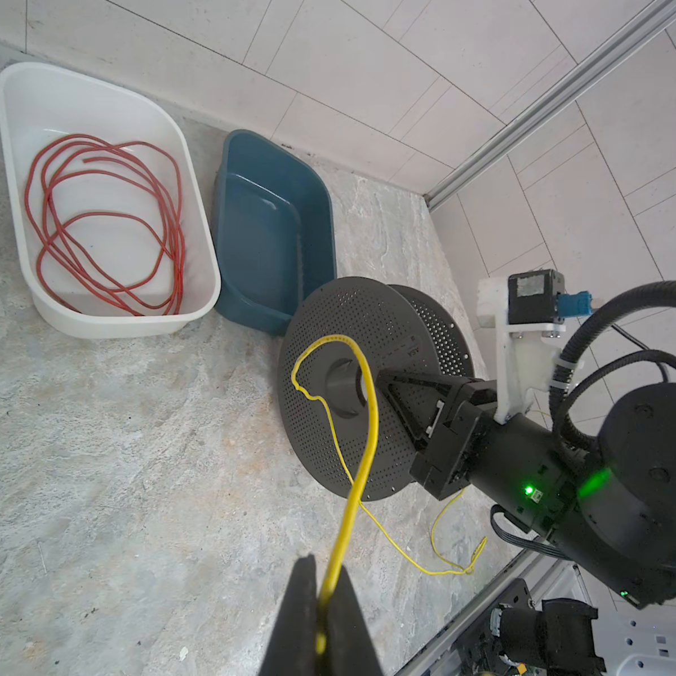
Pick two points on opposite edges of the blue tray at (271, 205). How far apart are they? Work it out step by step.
True size ≈ 24.3 cm
Edge pixels: (268, 140), (278, 334)
Size in the image = √((278 − 268)² + (334 − 140)²) = 194 px
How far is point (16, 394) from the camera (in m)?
0.308
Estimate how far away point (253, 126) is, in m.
0.608
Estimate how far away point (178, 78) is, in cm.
50.6
